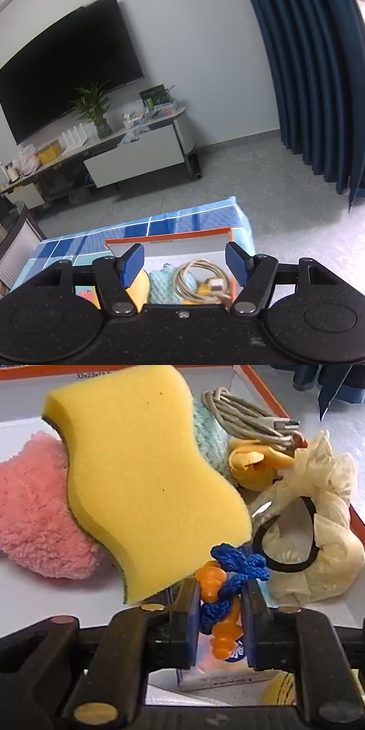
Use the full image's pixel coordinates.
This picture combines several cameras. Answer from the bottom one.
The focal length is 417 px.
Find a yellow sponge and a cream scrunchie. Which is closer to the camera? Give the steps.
Yellow sponge: pixel (139, 471), depth: about 17.9 cm
Cream scrunchie: pixel (324, 516), depth: about 22.4 cm
Comparison: 17.9 < 22.4
Answer: yellow sponge
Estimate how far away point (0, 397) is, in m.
0.280
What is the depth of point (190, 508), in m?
0.186
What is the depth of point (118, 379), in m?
0.185
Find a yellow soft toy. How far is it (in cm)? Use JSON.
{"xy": [255, 463], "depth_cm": 24.9}
